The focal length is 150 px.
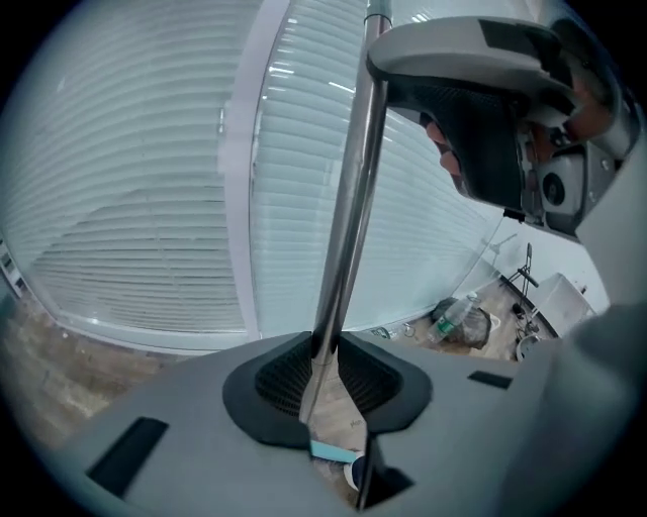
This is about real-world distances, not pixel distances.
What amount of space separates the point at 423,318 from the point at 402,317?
21.7cm

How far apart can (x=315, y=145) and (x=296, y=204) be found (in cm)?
10.2

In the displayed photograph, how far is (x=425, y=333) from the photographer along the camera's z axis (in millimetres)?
736

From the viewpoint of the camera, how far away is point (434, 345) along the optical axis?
0.678 meters

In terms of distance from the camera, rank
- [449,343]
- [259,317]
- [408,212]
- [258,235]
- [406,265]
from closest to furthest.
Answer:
[258,235], [408,212], [259,317], [406,265], [449,343]

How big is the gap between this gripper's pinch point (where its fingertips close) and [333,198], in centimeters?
23.0

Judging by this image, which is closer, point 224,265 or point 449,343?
point 224,265

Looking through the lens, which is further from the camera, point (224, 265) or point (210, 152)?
point (224, 265)

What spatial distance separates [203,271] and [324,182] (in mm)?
300

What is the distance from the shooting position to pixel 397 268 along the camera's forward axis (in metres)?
0.466

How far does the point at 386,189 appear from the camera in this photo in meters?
0.287

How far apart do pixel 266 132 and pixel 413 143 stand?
279 millimetres

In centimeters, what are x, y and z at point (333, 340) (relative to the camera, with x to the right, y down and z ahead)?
(0.6, 6.2, 10.6)

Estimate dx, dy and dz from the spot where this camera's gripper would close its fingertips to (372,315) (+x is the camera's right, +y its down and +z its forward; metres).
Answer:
(0.195, 0.188, 0.500)

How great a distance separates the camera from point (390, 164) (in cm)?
25.8

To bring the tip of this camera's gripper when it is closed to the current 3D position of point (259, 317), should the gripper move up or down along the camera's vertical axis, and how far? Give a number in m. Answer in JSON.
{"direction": "down", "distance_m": 0.113}

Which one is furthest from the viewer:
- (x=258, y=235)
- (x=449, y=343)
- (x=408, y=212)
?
(x=449, y=343)

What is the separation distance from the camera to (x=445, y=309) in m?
0.746

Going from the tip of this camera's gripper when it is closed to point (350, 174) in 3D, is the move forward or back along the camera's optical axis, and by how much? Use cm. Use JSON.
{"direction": "back", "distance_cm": 3.2}

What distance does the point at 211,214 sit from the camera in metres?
0.217

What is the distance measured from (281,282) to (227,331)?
0.273 metres

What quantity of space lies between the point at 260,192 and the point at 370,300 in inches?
19.08

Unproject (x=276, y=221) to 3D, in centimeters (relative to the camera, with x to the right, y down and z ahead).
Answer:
(-8.6, -6.7, 26.2)

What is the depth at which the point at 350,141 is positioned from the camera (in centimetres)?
7.5

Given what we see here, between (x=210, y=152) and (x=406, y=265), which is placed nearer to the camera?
(x=210, y=152)

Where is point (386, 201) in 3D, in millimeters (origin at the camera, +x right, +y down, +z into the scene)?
(133, -124, 304)

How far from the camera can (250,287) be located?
11.32 inches
